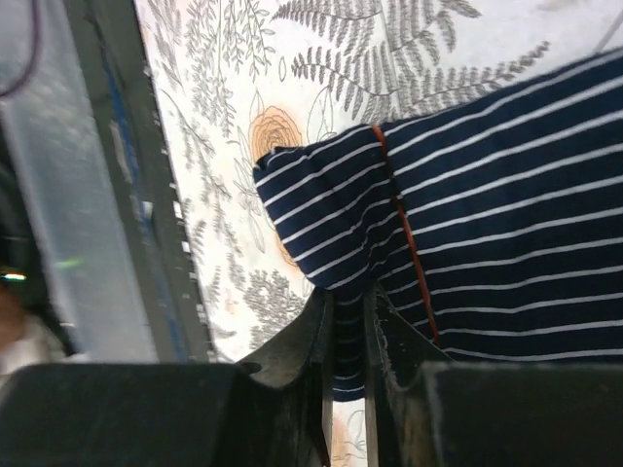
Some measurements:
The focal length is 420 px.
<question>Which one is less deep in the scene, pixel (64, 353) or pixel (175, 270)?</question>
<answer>Pixel (175, 270)</answer>
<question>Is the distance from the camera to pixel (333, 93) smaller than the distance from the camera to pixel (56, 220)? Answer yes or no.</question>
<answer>Yes</answer>
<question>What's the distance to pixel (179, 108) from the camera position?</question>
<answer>25.4 cm</answer>
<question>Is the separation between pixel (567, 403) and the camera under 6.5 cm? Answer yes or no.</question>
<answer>Yes</answer>
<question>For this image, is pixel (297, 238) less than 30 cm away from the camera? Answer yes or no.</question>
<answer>Yes</answer>
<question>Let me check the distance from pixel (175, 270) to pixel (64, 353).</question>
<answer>64.0 cm</answer>
